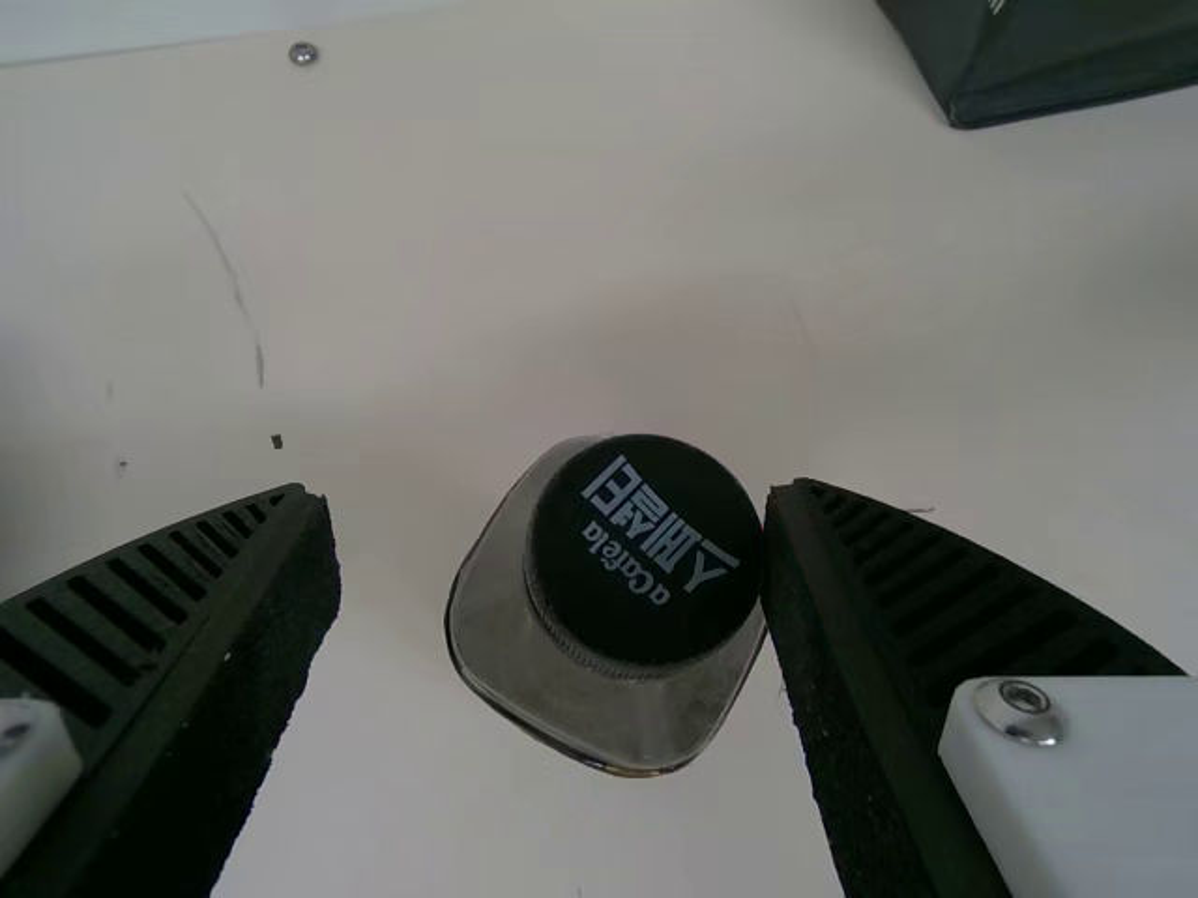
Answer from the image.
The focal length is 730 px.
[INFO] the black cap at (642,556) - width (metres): 0.037
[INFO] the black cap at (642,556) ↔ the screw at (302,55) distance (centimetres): 35.7
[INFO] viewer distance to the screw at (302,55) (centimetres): 35.8
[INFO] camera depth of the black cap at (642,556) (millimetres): 111
